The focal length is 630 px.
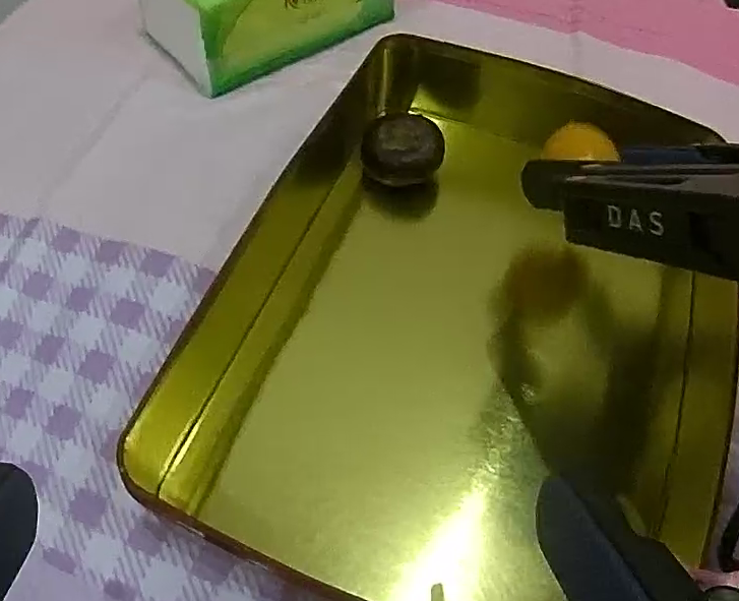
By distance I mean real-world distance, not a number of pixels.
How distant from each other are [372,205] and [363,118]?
0.148 ft

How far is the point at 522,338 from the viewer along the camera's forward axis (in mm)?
247

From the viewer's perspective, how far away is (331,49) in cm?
34.9

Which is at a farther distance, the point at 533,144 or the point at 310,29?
the point at 310,29

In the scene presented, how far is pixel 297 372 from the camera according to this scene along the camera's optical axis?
0.24 metres

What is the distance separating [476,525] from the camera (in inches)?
8.13

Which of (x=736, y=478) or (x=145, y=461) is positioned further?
(x=736, y=478)

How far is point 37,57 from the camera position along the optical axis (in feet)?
1.16

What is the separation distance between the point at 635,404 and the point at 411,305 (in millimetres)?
100

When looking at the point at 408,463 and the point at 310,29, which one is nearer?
the point at 408,463

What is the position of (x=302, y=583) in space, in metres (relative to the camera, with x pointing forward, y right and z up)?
(0.153, -0.016, -0.075)

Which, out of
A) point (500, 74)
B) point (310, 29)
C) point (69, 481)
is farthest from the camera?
point (310, 29)

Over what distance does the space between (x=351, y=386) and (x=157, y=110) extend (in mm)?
194

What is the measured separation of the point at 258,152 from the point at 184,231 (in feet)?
0.19

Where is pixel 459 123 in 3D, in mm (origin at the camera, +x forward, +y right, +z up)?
(310, 48, 90)

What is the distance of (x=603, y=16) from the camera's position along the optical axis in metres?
0.39

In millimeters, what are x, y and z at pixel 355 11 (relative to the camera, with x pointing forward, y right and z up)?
(344, -5, 170)

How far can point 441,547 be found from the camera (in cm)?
20.2

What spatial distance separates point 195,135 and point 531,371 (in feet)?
0.66

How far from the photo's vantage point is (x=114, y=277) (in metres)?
0.26

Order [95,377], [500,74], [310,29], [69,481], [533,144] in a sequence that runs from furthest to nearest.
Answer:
[310,29] → [533,144] → [500,74] → [95,377] → [69,481]

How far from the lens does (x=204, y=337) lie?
7.89 inches

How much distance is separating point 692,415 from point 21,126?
1.207ft
